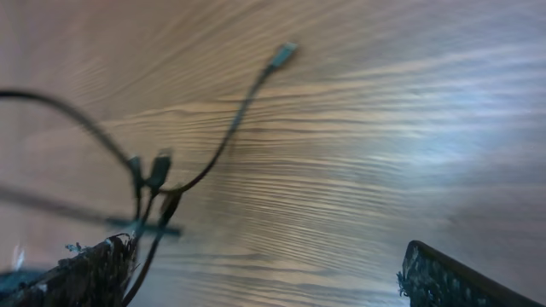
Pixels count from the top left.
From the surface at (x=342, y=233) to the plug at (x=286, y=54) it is 16.8 cm.
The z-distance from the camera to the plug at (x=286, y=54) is 26.0 cm.
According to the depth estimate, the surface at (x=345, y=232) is 22.4 cm from the camera.
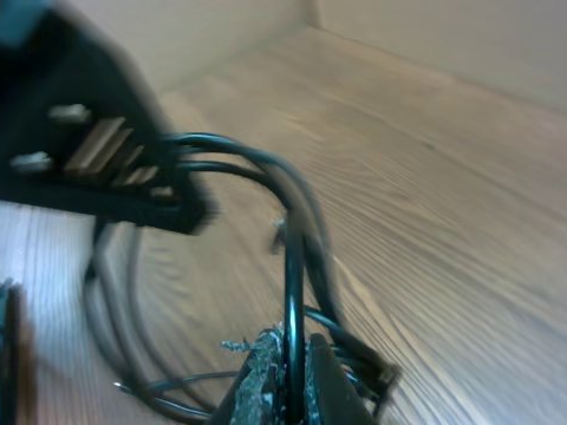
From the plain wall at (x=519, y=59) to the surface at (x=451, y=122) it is 12.2 cm.
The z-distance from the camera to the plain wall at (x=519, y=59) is 51.5 cm.
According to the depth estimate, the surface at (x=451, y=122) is 54.2 cm from the camera.
